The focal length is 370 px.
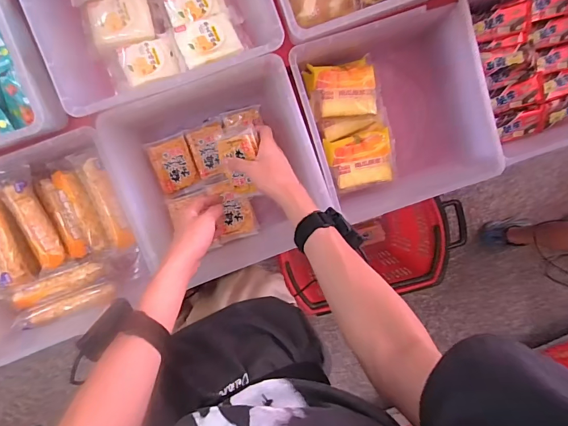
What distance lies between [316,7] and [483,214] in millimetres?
1305

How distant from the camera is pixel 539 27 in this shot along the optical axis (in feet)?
2.268

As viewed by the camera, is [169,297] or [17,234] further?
[17,234]

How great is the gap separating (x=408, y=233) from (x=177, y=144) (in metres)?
0.939

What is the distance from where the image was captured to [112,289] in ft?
2.180

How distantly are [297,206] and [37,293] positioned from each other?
1.570 feet

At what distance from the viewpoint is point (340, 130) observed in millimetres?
673

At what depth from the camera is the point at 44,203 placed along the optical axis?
0.624 meters

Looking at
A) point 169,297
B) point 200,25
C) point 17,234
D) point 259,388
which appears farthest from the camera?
point 17,234

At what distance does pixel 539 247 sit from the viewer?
4.753 ft

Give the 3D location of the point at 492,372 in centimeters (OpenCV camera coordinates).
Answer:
(14.8, 11.3, 27.6)

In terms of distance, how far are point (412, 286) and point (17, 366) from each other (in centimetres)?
152.8

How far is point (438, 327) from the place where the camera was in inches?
62.96

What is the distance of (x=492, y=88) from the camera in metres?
0.700

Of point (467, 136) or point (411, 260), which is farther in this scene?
point (411, 260)

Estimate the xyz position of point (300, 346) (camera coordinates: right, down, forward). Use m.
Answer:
(0.018, 0.155, 0.443)

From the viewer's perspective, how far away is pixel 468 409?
10.63 inches

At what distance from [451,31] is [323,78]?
22.1 cm

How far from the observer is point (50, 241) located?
595 mm

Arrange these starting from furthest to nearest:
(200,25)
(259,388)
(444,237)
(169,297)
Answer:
(444,237), (200,25), (169,297), (259,388)

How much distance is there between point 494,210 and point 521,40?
1046mm

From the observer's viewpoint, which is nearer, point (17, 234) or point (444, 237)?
point (17, 234)

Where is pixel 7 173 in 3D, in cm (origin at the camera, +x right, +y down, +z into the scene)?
(-44.9, -6.5, 57.3)
